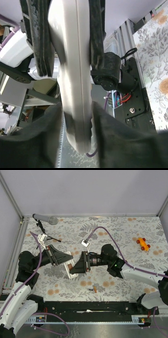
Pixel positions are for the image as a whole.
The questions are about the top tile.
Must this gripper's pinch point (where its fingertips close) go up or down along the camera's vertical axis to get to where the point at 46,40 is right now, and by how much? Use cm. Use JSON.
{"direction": "up", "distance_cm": 4.3}

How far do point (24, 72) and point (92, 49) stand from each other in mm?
398

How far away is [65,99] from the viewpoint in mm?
100

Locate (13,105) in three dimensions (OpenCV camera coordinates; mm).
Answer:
(-997, 298, 2088)

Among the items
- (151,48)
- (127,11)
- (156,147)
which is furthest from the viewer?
(127,11)

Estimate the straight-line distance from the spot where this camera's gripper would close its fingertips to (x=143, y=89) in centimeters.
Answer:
32.8

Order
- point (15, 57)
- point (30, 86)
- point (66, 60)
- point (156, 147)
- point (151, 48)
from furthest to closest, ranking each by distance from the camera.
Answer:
point (30, 86)
point (151, 48)
point (15, 57)
point (66, 60)
point (156, 147)

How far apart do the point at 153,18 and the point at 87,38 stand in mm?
515

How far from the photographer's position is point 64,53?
80 mm

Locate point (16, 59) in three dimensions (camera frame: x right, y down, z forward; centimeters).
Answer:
(-17.3, -6.1, 37.9)

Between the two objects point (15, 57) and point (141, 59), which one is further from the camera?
point (141, 59)

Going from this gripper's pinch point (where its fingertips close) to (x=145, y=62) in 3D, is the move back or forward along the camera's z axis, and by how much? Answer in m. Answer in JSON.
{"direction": "forward", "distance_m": 0.310}

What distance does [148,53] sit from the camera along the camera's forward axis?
0.46 m

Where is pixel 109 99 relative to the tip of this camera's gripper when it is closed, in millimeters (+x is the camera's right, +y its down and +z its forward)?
(95, 32, 383)

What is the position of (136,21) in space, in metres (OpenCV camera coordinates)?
(0.215, -0.255, 0.629)

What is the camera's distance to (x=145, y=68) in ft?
1.48

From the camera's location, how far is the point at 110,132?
74 mm

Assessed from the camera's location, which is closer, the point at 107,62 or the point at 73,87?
the point at 73,87

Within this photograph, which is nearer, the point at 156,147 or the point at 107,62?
the point at 156,147

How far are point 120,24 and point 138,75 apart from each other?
295 mm

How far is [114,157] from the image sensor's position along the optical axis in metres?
0.06

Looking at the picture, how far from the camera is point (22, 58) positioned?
1.218 ft

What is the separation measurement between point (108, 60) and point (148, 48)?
16.5 centimetres

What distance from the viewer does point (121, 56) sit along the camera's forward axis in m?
0.57

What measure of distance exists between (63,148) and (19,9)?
23.99 inches

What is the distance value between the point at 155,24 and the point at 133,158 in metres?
0.52
